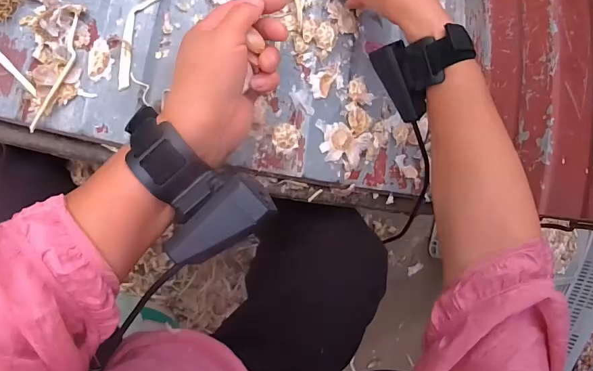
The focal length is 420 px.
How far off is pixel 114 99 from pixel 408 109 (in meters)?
0.24

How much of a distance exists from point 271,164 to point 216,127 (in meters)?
0.12

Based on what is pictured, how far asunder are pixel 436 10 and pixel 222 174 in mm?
224

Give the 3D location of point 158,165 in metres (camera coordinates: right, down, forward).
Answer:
(-0.079, -0.011, 0.231)

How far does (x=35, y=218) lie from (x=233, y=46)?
16.4 cm

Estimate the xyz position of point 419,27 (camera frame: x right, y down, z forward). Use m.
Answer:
(0.098, -0.113, 0.290)

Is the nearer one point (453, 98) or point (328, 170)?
point (453, 98)

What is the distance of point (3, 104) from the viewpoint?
0.25 meters

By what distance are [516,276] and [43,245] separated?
30.5cm

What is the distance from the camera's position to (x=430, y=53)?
28.9 centimetres

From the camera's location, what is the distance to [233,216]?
0.794ft

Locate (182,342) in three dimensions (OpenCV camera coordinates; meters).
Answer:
(-0.108, 0.165, 0.397)

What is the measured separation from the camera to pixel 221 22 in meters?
0.26

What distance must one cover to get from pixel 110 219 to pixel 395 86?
25.4 centimetres

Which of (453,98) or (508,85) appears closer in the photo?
(453,98)

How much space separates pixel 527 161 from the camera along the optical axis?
36.5 cm

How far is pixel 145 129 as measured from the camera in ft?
0.77

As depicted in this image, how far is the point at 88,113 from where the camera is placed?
0.921ft

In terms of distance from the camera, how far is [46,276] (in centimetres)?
21.4

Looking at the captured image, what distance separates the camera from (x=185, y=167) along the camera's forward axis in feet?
0.78
